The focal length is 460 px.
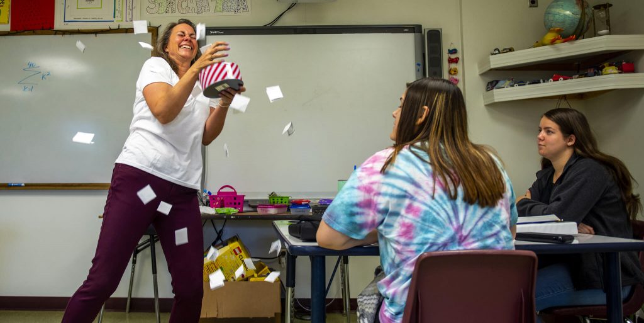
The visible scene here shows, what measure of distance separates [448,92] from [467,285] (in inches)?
18.5

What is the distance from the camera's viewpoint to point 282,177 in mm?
3256

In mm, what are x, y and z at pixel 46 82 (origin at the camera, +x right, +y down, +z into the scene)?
(-1992, -569, 3297)

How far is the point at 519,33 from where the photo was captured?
3.33 m

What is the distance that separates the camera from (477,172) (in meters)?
1.06

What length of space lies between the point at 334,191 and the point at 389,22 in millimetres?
1308

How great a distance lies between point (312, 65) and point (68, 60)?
5.80 feet

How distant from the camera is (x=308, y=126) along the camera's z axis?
3277mm

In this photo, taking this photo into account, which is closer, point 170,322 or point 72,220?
point 170,322

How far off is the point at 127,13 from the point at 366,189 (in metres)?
3.00

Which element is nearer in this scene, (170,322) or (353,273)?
(170,322)

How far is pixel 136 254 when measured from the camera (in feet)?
9.82

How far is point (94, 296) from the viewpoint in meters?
1.53

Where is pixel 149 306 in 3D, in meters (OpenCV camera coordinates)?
(-1.23, 1.03, 3.24)

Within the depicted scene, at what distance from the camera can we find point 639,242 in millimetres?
1340

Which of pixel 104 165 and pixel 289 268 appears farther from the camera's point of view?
pixel 104 165

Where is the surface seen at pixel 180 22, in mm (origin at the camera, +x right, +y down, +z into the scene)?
(-593, -583, 1911)

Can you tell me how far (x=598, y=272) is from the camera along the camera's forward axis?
1584 millimetres

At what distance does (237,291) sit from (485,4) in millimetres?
2670

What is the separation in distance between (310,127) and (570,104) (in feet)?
6.23

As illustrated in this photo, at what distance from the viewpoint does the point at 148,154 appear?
5.35ft
